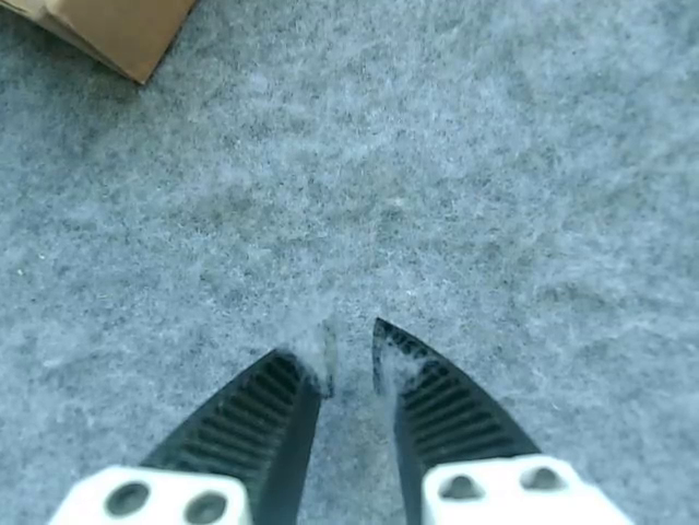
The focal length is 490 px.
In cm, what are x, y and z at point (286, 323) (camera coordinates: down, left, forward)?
(1.7, 1.8, 13.9)

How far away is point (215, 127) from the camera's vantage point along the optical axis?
0.146 metres

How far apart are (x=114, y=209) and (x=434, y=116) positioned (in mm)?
99

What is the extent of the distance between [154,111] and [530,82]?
109 millimetres

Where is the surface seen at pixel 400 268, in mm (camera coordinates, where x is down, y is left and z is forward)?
(1, -14, 135)

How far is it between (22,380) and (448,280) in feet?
0.430

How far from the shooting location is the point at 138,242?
14.8cm

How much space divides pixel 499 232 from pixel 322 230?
0.158ft

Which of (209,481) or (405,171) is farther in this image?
(405,171)

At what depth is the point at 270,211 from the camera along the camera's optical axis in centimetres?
14.2

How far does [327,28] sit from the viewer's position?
0.143 m

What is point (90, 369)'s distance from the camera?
14.7cm

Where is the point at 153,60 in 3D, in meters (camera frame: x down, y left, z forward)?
(-0.060, 0.058, 0.147)

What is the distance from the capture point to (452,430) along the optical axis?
8.9 centimetres

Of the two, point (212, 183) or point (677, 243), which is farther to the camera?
point (212, 183)

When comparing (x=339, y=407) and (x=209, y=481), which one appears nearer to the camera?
(x=209, y=481)

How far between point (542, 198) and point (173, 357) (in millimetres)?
112

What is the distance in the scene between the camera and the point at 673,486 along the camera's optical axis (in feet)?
0.397

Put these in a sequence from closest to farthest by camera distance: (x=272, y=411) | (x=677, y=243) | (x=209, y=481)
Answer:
1. (x=209, y=481)
2. (x=272, y=411)
3. (x=677, y=243)

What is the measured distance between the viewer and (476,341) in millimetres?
131

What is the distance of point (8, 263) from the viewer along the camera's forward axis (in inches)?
6.07

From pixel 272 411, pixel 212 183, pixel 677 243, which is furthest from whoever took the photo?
pixel 212 183
